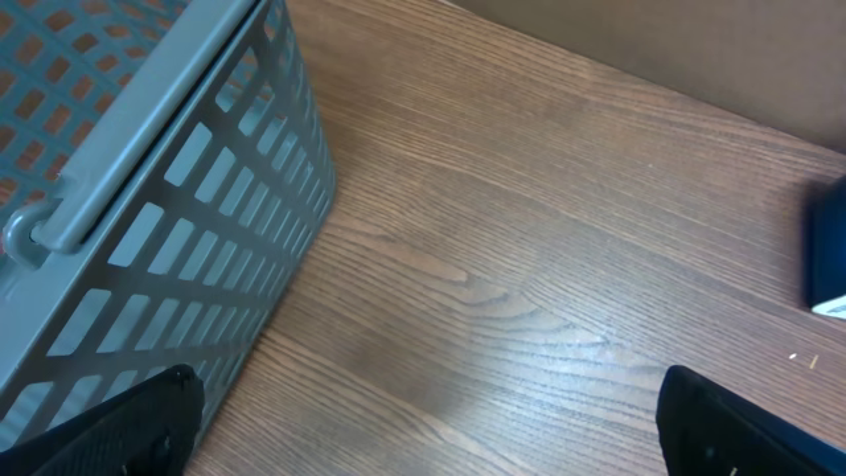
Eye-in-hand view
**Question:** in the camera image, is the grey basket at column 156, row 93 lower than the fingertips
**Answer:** no

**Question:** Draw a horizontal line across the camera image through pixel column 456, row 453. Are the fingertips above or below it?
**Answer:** above

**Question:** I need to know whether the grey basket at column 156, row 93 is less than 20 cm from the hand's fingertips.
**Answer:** yes

